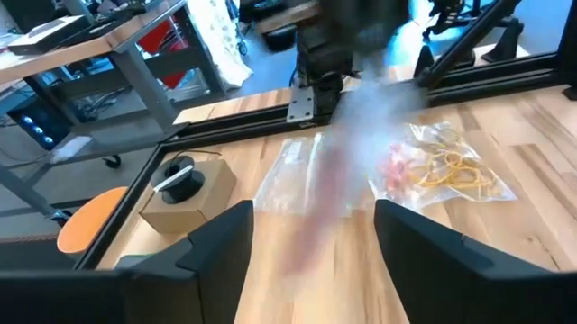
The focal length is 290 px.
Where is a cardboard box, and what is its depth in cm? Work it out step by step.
Pixel: (177, 219)
Endpoints: (154, 227), (230, 172)
Apparent span = sqrt((230 - 154)^2 + (227 - 172)^2) = 94 px
Real span ≈ 14.0 cm
Distance from the camera = focal length * real span / apparent span = 290 * 14.0 / 94 = 43.2 cm
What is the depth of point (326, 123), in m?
0.54
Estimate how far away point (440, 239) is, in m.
0.07
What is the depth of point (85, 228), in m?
0.59
